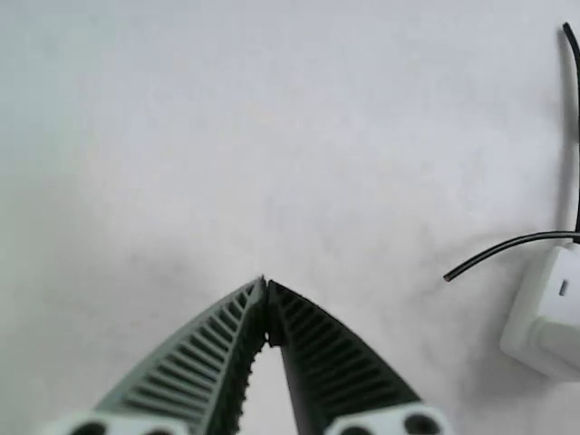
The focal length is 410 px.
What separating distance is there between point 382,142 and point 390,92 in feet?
0.081

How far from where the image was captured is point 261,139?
0.188 meters

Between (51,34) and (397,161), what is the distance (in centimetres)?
17.5

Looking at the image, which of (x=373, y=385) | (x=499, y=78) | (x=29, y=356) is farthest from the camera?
(x=499, y=78)

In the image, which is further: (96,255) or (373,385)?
(96,255)

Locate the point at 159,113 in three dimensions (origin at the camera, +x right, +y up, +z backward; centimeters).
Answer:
(-5.6, 4.6, -19.1)

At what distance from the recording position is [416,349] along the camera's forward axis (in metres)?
0.165

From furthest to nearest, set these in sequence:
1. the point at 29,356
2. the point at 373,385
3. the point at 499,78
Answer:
the point at 499,78 > the point at 29,356 > the point at 373,385

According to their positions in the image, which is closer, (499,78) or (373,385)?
(373,385)

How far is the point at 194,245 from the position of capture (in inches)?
6.97

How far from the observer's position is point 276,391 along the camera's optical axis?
6.35 inches

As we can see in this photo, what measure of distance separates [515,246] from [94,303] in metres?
0.177

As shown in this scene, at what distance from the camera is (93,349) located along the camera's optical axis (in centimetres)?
16.7

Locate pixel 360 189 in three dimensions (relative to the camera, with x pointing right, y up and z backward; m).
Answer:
(0.035, 0.010, -0.181)

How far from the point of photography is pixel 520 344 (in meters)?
0.163

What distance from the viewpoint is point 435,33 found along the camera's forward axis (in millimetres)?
196

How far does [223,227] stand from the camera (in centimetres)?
17.9

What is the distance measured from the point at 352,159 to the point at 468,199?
5.3cm

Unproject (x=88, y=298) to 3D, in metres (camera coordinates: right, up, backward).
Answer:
(-0.080, -0.036, -0.172)

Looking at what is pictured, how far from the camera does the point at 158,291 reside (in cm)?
17.2

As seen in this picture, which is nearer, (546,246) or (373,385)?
(373,385)

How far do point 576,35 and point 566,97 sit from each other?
0.037 metres

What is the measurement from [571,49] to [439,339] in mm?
150
